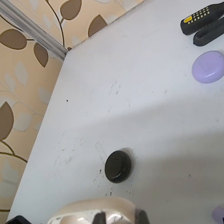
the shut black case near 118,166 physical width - 0.047 m
